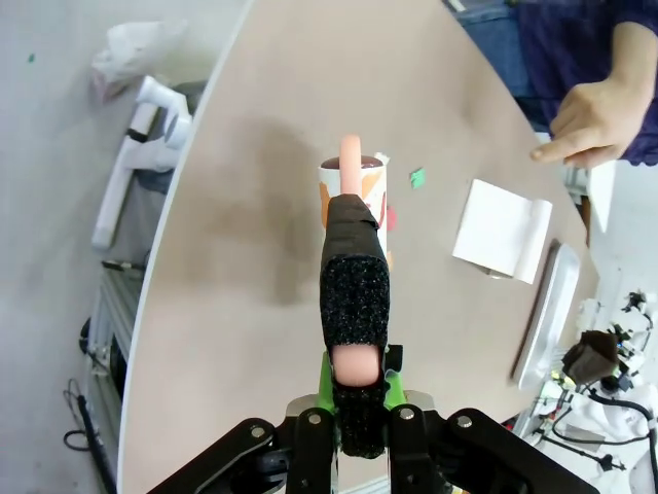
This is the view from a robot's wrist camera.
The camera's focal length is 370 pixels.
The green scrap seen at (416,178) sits 14.5 inches from the camera.
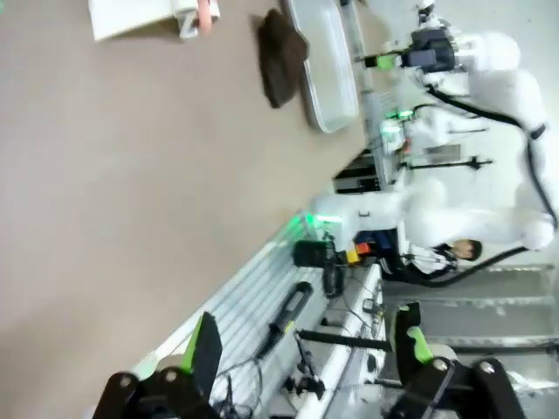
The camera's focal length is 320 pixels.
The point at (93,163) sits 10.5 inches from the camera.
